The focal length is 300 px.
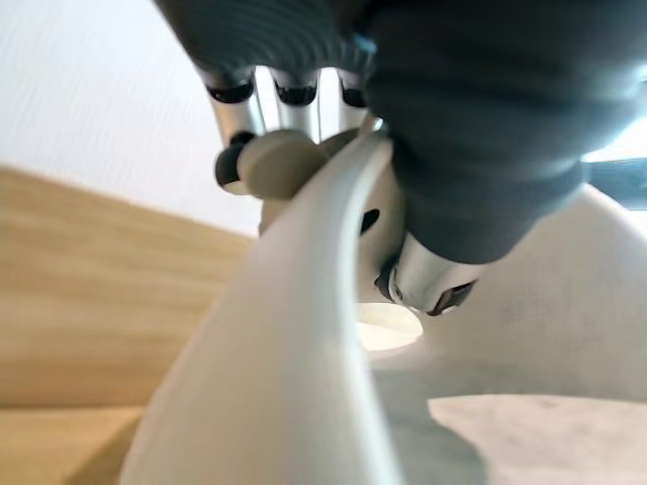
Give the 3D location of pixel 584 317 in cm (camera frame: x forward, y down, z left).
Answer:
(10.9, 2.4, -9.1)

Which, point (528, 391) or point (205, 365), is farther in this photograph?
point (528, 391)

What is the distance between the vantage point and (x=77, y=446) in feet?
0.320

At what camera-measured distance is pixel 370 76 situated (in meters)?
0.058

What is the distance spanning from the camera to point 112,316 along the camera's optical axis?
0.127 metres

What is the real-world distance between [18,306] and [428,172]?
144mm

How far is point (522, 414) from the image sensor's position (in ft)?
0.337

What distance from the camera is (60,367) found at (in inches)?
4.40

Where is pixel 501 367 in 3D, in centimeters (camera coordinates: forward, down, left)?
(11.7, 4.5, -6.5)

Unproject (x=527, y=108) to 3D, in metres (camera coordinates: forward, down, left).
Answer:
(0.046, -0.021, -0.029)

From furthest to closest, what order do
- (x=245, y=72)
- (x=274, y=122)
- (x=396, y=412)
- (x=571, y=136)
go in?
(x=274, y=122), (x=396, y=412), (x=245, y=72), (x=571, y=136)

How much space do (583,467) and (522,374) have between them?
3.4cm

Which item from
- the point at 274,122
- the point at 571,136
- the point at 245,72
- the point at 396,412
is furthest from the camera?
the point at 274,122

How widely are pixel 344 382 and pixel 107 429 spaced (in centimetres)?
11.1

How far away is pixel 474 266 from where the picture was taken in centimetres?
7.9

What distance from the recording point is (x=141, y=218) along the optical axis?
13.8 centimetres

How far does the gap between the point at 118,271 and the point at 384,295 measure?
11.2 centimetres

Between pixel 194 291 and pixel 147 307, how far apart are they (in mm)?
21

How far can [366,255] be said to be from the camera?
0.314ft

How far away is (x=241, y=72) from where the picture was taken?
0.262ft

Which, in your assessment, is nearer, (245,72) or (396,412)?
(245,72)

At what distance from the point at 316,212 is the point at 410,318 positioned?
99 mm

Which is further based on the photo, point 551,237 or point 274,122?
point 274,122
